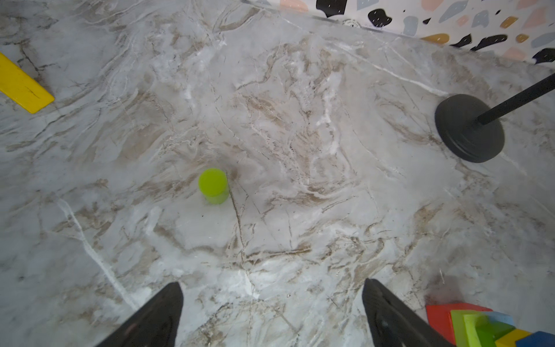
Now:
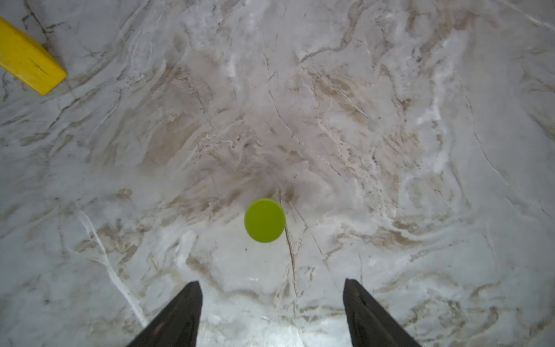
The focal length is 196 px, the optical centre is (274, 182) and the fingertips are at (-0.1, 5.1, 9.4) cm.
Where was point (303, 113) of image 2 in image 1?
[240, 121]
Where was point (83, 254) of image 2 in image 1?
[60, 233]
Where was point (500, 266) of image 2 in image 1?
[380, 210]
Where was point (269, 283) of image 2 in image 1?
[222, 239]
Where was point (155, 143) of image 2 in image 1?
[128, 144]
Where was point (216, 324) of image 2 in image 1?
[180, 276]
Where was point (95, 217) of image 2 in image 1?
[74, 202]
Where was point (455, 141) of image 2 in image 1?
[341, 135]
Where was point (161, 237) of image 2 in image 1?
[132, 213]
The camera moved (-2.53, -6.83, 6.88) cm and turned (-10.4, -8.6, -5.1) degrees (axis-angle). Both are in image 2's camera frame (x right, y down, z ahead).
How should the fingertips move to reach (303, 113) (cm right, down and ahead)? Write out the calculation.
Same point in image 1: (240, 121)
Lens distortion: small
With the camera's turn undone = (240, 121) rotated by (10.4, 8.6, 5.1) degrees = (276, 79)
Shift in y = 79 - 113 = -34 px
Pixels from centre = 79 - 182 = -103 px
Depth = (focal length · move down - pixels from centre · move ahead) / shift = (196 · (-6.83) - (-103) · 6.88) / (-34) = (-1338.68 - (-708.64)) / (-34) = -630.04 / (-34) = 18.5 cm
Right of the camera ≈ 2.8 cm
Down from the camera ≈ -6.1 cm
Offset = (right, down, depth) - fingertips = (2.8, -6.1, 18.5) - (-0.1, 5.1, 9.4) = (2.9, -11.2, 9.1) cm
Between the fingers? no
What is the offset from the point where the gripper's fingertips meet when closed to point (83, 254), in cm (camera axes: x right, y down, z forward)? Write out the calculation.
Same point in image 1: (60, 233)
Lens distortion: small
With the camera's turn undone = (60, 233) rotated by (10.4, 8.6, 5.1) degrees = (117, 177)
Shift in y = 177 - 254 = -77 px
Pixels from centre = 177 - 182 = -5 px
Depth = (focal length · move down - pixels from centre · move ahead) / shift = (196 · (-6.83) - (-5) · 6.88) / (-77) = (-1338.68 - (-34.4)) / (-77) = -1304.28 / (-77) = 16.9 cm
Right of the camera ≈ -16.6 cm
Down from the camera ≈ 5.8 cm
Offset = (right, down, depth) - fingertips = (-16.6, 5.8, 16.9) - (-0.1, 5.1, 9.4) = (-16.5, 0.7, 7.5) cm
Between the fingers? no
